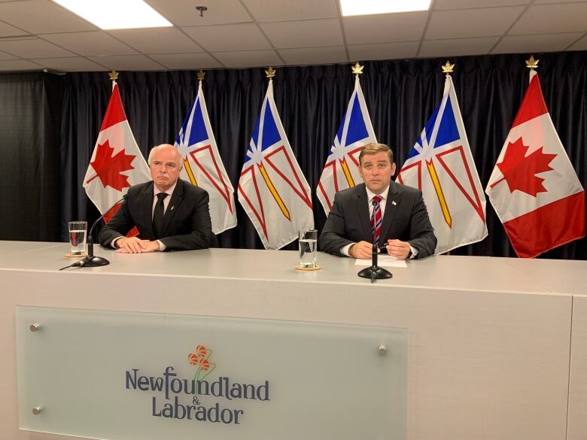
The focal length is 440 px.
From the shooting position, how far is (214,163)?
452 cm

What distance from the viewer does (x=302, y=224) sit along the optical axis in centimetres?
443

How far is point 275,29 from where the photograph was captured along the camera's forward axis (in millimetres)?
3508

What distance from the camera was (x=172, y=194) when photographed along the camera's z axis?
8.71 ft

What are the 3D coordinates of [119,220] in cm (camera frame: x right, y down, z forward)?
(-105, 0, 267)

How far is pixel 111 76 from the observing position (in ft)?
15.7

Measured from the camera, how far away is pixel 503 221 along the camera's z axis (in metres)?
4.06

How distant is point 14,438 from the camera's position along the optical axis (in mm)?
1651

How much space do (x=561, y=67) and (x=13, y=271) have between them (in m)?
4.57

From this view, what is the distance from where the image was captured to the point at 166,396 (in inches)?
59.1

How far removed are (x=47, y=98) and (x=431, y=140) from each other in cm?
410

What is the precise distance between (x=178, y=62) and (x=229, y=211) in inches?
62.0

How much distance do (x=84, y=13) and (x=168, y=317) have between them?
276 cm

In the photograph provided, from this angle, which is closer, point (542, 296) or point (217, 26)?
point (542, 296)

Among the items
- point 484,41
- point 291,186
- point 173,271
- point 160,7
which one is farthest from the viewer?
point 291,186

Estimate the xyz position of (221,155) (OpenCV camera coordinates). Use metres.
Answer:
(-0.77, -0.70, 4.75)

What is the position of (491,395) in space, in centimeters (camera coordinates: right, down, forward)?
(58, 52, 130)

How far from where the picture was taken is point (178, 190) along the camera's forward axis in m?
2.67

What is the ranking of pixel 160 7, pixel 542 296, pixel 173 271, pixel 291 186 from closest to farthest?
pixel 542 296, pixel 173 271, pixel 160 7, pixel 291 186

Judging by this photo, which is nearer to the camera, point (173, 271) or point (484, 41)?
point (173, 271)

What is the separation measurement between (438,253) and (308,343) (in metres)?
2.97

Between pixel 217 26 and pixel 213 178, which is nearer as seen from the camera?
pixel 217 26

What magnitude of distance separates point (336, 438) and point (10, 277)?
1.29 metres
